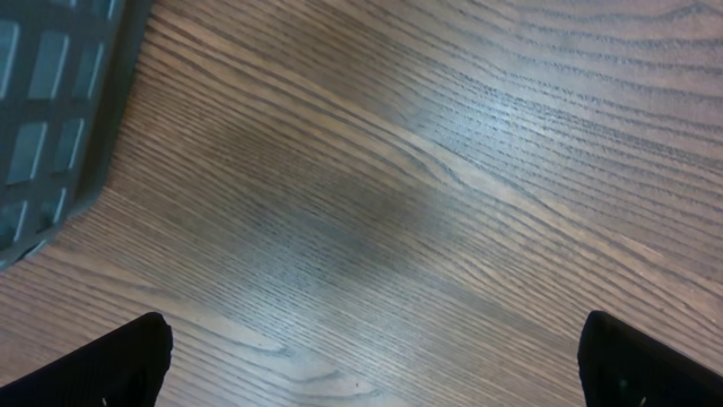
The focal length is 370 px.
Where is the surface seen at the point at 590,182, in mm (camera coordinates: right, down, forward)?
(132, -13, 213)

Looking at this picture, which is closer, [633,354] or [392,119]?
[633,354]

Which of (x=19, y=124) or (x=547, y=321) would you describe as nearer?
(x=547, y=321)

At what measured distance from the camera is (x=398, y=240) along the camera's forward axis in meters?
0.225

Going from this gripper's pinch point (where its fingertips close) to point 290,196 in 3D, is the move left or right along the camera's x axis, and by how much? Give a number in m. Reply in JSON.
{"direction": "left", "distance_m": 0.043}

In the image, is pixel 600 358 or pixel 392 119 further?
pixel 392 119

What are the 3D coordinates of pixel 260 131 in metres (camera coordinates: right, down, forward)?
(-0.060, -0.042, 0.213)

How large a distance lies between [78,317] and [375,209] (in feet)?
0.707

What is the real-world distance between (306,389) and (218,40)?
228mm

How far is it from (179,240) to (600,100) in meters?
0.263

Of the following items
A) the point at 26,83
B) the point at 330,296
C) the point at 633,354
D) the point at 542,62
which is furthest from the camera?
the point at 330,296

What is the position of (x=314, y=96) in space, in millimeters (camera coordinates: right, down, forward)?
(-28, -61, 208)

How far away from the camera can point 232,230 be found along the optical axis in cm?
22.8

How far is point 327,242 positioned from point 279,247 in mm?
30

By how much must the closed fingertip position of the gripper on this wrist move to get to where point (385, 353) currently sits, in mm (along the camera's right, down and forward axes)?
(16, 65, 147)

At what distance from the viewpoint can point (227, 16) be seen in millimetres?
200

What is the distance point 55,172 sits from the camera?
0.165m

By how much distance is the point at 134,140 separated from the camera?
217 millimetres

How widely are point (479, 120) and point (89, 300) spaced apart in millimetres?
275

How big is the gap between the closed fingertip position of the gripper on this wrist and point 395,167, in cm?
13.3

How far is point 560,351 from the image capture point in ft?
0.275

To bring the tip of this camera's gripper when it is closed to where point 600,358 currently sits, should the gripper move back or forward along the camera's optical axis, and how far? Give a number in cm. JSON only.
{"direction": "back", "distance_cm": 2.6}

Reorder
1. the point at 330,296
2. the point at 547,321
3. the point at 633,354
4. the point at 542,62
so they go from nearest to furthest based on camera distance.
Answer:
the point at 633,354
the point at 547,321
the point at 542,62
the point at 330,296

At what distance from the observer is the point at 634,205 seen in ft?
0.705

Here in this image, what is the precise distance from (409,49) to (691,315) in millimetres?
241

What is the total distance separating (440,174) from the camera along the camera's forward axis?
0.215 metres

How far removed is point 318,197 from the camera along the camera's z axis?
22.1cm
